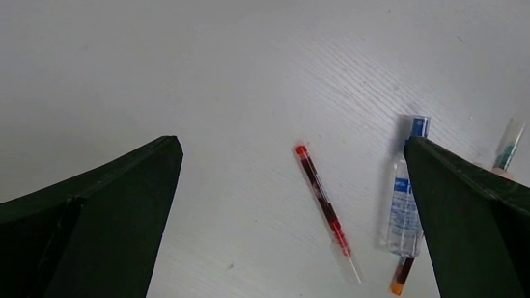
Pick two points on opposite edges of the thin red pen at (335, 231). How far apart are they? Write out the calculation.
Real span ≈ 14.5 cm
Edge pixels: (301, 144), (355, 283)
Span in the image = sqrt((355 - 301)^2 + (283 - 144)^2) = 149 px
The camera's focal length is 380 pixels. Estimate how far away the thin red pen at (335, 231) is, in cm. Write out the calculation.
Depth = focal length * real span / span in the image = 380 * 14.5 / 149 = 37.0 cm
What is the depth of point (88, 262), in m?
0.088
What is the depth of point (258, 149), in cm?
33.9
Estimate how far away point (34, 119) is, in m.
0.297
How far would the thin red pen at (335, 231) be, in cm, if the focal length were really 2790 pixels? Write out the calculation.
Depth = focal length * real span / span in the image = 2790 * 14.5 / 149 = 271.5 cm
